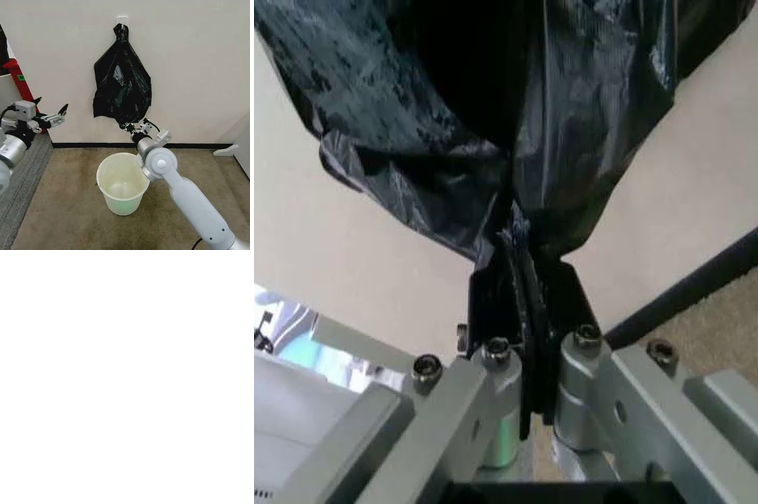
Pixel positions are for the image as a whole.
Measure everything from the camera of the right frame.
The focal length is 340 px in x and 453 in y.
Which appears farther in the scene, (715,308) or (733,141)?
(715,308)

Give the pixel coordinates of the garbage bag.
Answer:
(490,105)

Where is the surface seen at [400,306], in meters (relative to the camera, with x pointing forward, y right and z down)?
(0.591, -0.190, 0.074)

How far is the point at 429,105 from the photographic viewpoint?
13.6cm

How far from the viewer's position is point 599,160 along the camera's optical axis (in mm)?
123

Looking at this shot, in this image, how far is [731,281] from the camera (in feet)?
1.752

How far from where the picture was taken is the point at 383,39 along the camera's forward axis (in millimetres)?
128

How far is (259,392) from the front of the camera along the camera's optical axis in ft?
3.145

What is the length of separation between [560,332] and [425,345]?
0.602 meters

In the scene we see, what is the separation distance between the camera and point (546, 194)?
0.408ft

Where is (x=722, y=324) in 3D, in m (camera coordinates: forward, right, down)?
(0.529, 0.321, 0.082)

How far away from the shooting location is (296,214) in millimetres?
456

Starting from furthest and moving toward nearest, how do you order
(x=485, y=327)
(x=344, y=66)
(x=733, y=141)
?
(x=733, y=141) > (x=344, y=66) > (x=485, y=327)

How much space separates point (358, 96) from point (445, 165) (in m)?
0.043

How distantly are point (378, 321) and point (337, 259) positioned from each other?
14.0 centimetres

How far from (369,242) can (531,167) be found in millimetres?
426

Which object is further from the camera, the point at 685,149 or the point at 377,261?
the point at 377,261

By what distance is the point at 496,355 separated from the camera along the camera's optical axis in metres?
0.091
